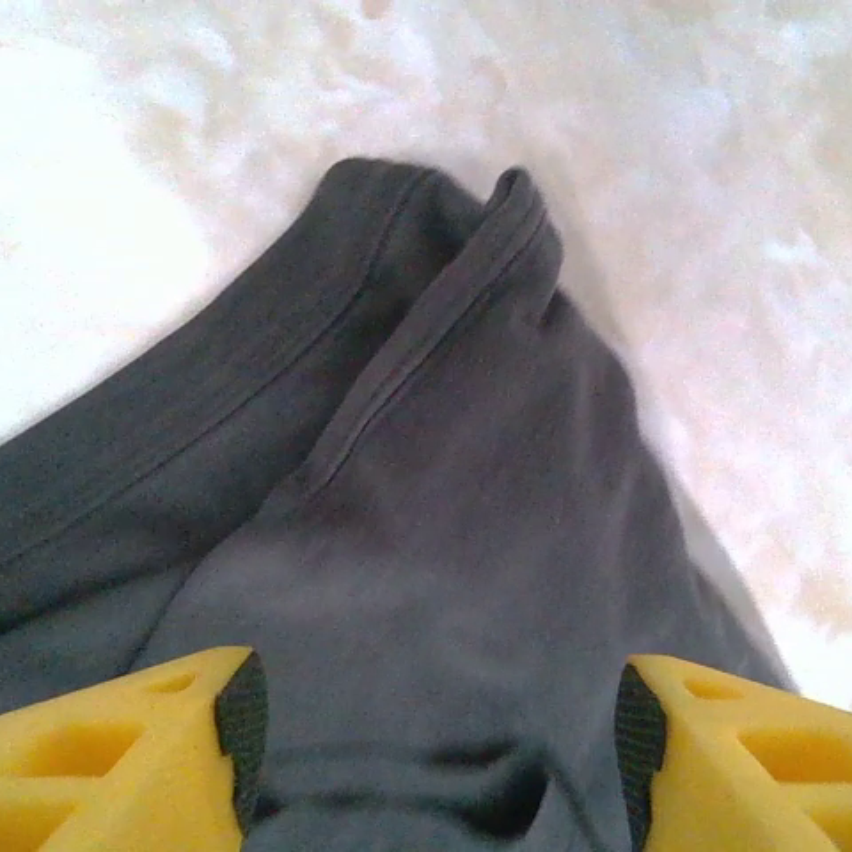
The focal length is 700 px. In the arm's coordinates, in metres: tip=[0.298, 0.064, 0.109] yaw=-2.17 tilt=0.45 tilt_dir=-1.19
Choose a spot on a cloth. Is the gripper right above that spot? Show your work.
Cloth: pixel (378, 474)
Spot straight below the gripper: (353, 539)
Gap right in the picture: about 0.006 m
Gap up in the picture: about 0.016 m
Picture right, in the arm's axes = (cos(yaw), sin(yaw)) = (cos(-2.17), sin(-2.17)) = (-0.564, -0.826)
Picture up, in the arm's axes = (-sin(yaw), cos(yaw)) = (0.826, -0.564)
Move = gap right * picture right + gap up * picture up = 0.006 * (-0.564, -0.826) + 0.016 * (0.826, -0.564) = (0.010, -0.014) m
Target = tip + move = (0.298, 0.064) + (0.010, -0.014) = (0.308, 0.050) m
Distance to move = sqrt(0.010^2 + (-0.014)^2) = 0.017 m
Lined up (within 0.02 m)? 0.017 < 0.02, so yes
